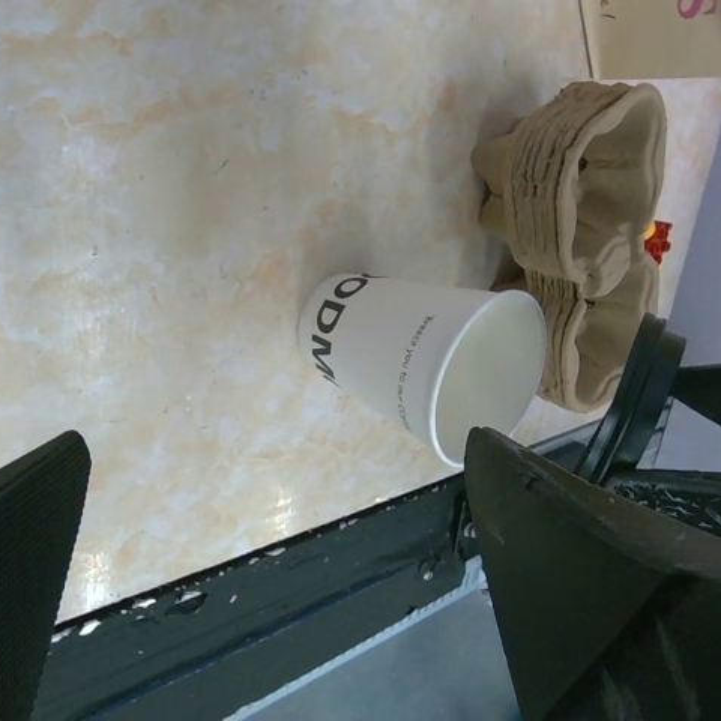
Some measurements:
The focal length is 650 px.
Measured from the camera, the closer of the white paper cup and the bag is the white paper cup.
The white paper cup is approximately 7.2 cm in width.
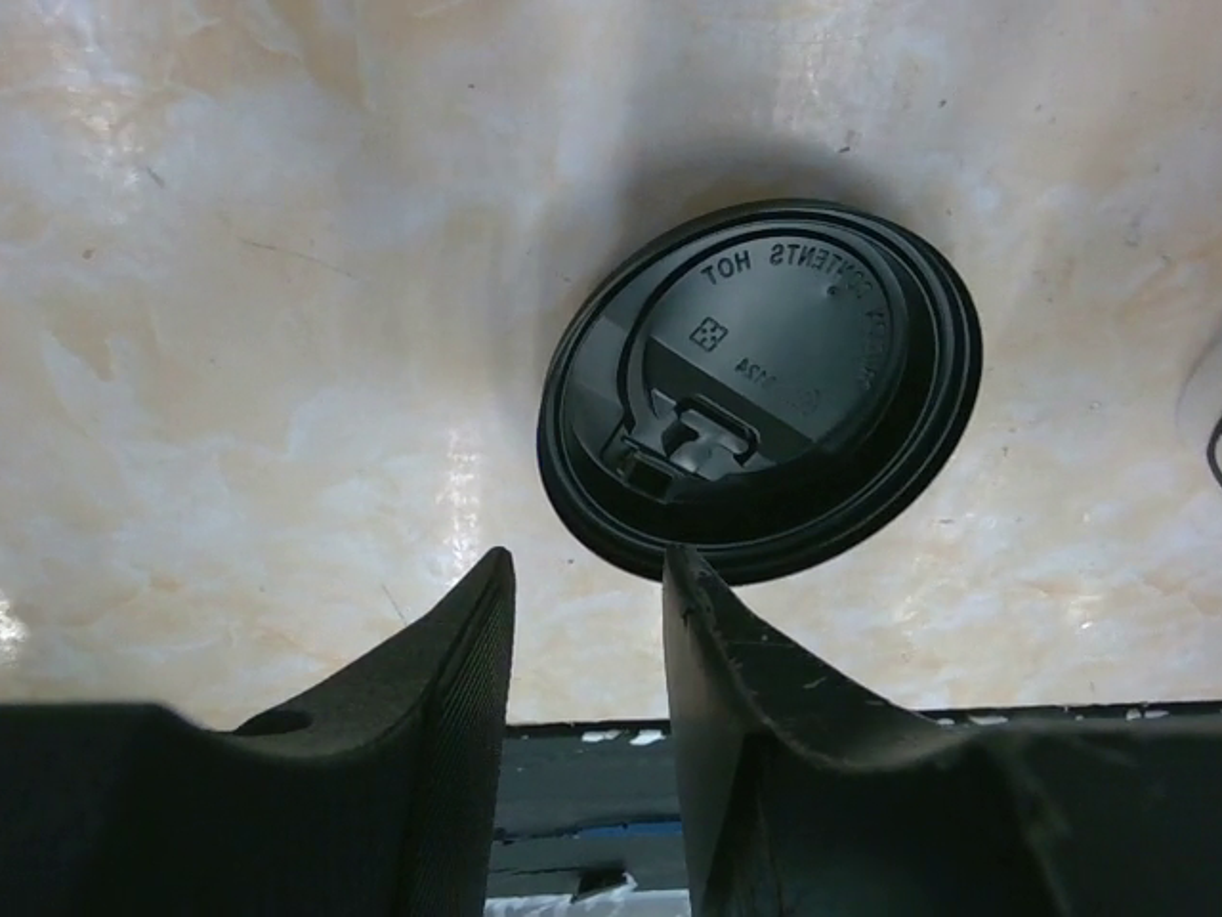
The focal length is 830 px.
The black lid is approximately 8.9 cm in width.
